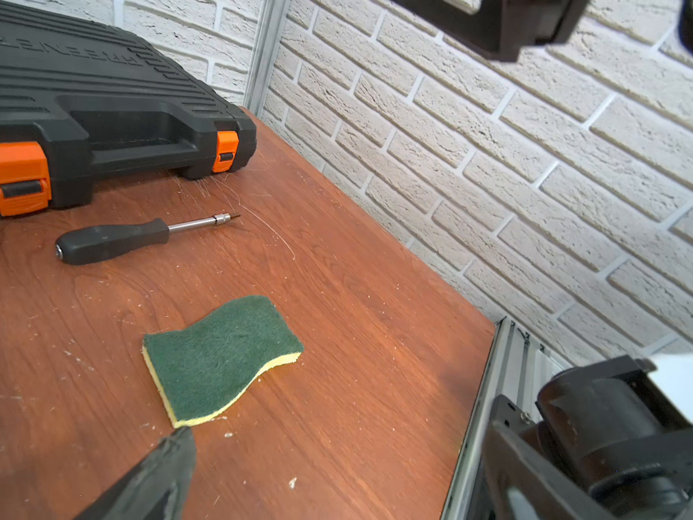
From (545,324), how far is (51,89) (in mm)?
708

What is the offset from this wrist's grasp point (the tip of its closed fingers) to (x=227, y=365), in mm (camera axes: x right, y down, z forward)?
(-89, 23, 125)

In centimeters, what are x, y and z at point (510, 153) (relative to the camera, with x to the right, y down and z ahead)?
(26.1, -15.9, 47.5)

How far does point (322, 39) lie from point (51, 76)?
0.465m

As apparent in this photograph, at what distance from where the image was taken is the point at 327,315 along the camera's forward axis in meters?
0.336

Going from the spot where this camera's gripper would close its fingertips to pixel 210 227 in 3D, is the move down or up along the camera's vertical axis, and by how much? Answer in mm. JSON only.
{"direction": "up", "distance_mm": 89}

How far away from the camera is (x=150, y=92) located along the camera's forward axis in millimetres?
348

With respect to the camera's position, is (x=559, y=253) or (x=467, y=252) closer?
(x=559, y=253)

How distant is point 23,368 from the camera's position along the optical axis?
0.600 feet

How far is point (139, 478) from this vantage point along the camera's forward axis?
6.8 cm

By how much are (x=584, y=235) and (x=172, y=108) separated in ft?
1.951

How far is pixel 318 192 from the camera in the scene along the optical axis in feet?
1.820

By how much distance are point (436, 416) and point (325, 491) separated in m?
0.148

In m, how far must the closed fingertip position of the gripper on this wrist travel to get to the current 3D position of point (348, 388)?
0.196

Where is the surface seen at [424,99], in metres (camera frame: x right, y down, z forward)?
(0.136, -0.263, 0.522)

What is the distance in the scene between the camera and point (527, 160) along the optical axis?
1.525ft

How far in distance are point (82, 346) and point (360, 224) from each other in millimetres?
411

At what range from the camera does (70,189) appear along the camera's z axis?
259mm

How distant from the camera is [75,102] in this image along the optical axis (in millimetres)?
269

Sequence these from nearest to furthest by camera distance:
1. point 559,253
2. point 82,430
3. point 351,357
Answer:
point 82,430, point 351,357, point 559,253

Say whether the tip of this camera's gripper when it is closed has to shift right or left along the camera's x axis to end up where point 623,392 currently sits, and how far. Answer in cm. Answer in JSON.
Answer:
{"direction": "right", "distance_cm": 19.3}

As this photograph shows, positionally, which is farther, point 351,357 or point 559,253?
point 559,253

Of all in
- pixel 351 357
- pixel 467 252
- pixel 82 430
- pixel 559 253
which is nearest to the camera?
pixel 82 430

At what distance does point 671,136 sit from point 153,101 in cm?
63.6

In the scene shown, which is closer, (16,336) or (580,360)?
(16,336)

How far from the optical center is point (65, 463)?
16.0 cm

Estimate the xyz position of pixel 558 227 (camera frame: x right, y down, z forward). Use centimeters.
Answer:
(33.3, -4.7, 46.6)
